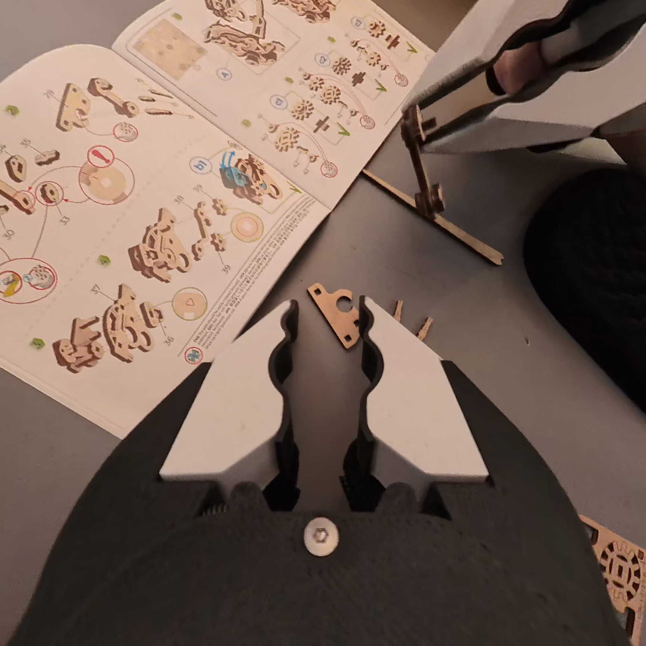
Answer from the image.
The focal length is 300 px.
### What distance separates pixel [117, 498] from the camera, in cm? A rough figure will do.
Roughly 6 centimeters.

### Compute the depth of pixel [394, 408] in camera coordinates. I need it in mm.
Roughly 77 millimeters.

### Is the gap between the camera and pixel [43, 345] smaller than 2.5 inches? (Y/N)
N.

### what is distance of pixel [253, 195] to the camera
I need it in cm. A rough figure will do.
Roughly 15 centimeters.

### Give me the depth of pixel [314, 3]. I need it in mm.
Roughly 199 millimeters.

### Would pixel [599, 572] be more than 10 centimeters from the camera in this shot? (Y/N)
N.

